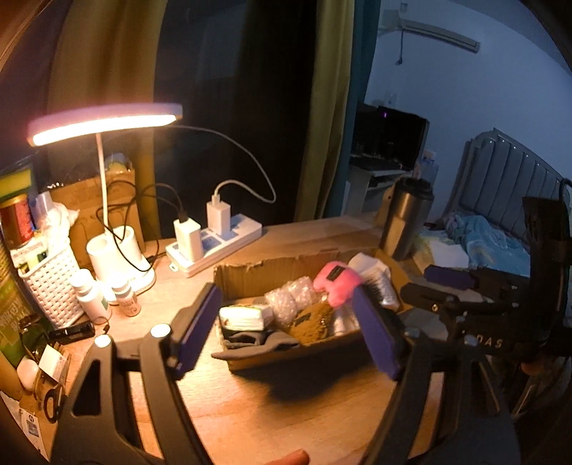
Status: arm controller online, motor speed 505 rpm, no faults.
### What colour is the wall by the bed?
The wall by the bed is blue.

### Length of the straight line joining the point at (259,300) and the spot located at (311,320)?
about 4 in

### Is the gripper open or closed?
It's open.

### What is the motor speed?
The motor speed is 505 rpm.

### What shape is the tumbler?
Roughly cylindrical.

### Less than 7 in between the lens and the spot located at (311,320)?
no

